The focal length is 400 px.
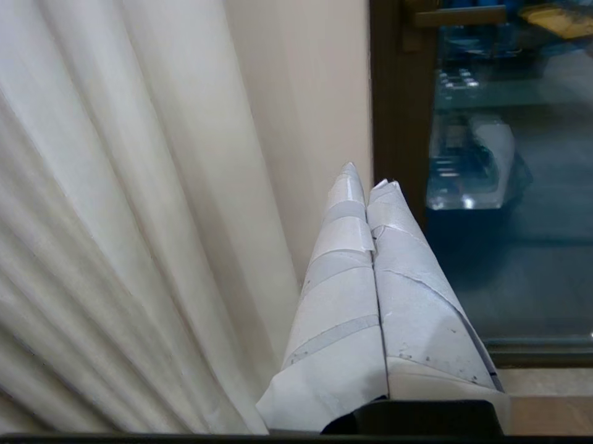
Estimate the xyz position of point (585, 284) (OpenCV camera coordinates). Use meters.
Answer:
(0.747, 0.162, 0.958)

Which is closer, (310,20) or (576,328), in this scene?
(310,20)

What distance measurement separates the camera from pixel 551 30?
58.1 centimetres

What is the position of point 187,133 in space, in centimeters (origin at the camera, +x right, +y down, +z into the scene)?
(-14.7, -12.1, 56.3)

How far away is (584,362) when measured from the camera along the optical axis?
3.662 feet

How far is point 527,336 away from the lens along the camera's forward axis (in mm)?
1135

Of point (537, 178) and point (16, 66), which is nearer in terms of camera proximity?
point (16, 66)

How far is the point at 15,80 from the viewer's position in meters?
0.485

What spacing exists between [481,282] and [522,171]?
1.174 feet

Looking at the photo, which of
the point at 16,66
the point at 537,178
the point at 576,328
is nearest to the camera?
the point at 16,66

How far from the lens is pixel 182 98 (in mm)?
532

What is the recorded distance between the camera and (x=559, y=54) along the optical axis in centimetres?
60.2

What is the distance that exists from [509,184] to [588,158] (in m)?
0.148

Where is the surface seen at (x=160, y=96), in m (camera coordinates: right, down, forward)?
(-0.173, -0.161, 0.531)

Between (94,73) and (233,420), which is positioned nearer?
(94,73)

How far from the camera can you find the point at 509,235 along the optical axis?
0.879 metres

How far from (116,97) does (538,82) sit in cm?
64.6

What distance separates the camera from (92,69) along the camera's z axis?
1.661ft

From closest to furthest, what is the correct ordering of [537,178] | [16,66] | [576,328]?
1. [16,66]
2. [537,178]
3. [576,328]

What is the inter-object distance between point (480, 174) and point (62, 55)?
0.710 meters

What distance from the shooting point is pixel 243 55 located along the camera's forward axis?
21.84 inches

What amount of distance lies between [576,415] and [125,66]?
131.5cm

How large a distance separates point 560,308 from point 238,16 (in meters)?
1.078
